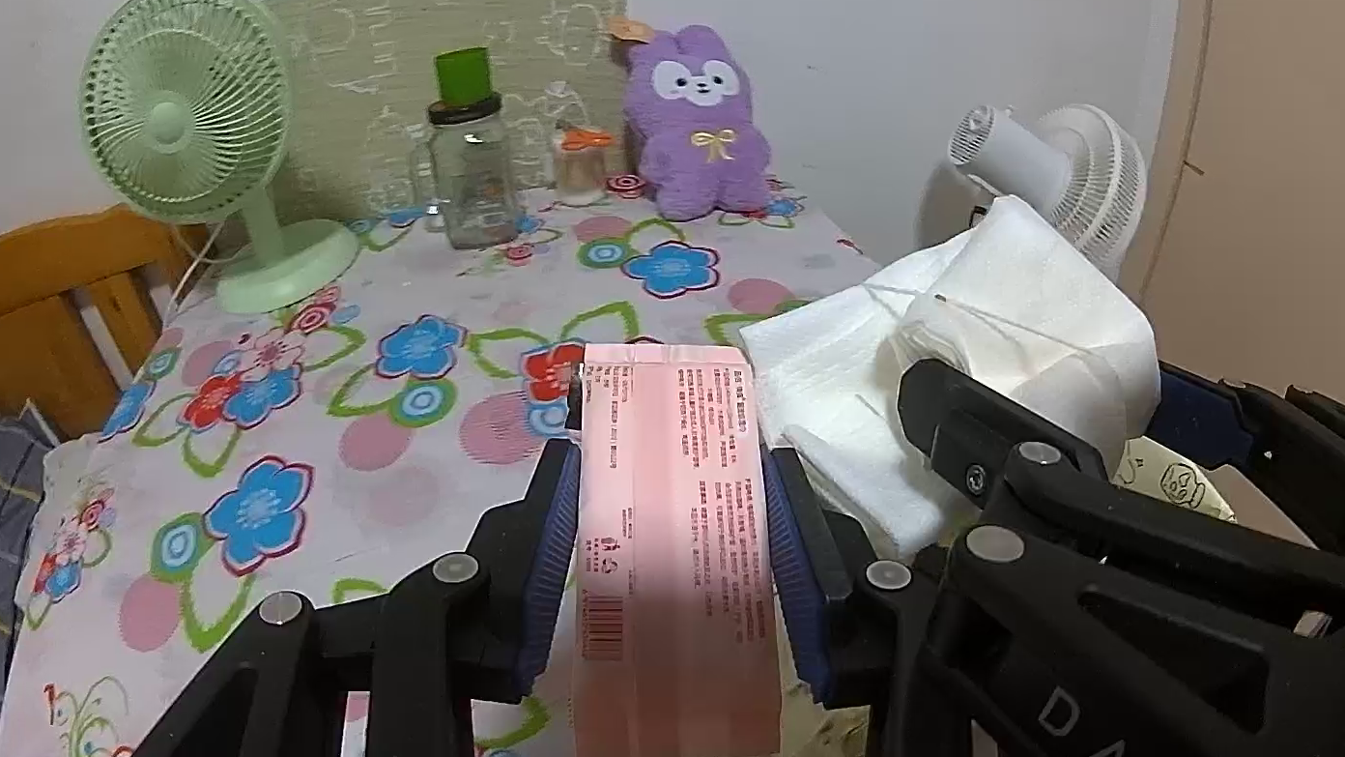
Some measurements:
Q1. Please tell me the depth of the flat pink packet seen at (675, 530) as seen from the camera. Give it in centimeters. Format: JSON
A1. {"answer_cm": 11.0}

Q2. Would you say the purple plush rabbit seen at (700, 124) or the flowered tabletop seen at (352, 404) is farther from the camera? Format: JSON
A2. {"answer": "purple plush rabbit"}

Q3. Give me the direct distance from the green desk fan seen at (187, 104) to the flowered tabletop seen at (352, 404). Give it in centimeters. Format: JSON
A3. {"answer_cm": 27.2}

